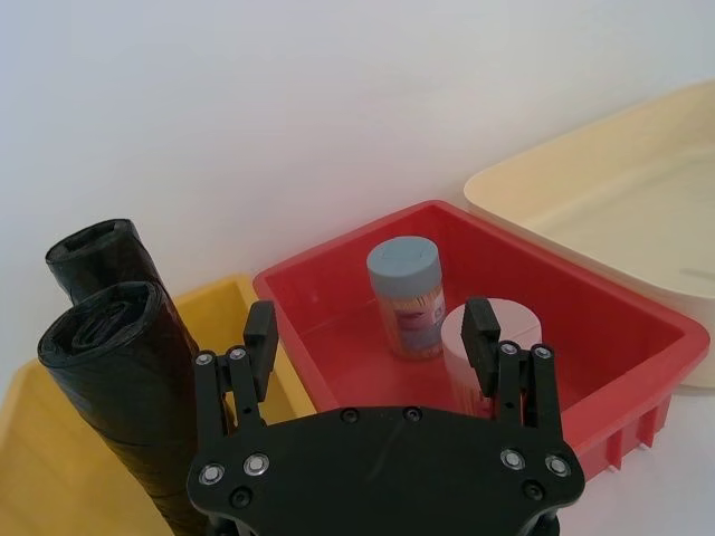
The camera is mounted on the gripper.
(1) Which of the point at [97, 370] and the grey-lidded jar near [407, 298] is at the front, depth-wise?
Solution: the point at [97, 370]
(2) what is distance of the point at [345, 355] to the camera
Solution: about 34.8cm
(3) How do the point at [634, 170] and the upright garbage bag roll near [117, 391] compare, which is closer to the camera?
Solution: the upright garbage bag roll near [117, 391]
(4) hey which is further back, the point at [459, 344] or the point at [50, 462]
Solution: the point at [50, 462]
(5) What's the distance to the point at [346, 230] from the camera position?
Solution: about 42.7cm
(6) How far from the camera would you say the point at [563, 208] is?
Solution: about 45.9cm
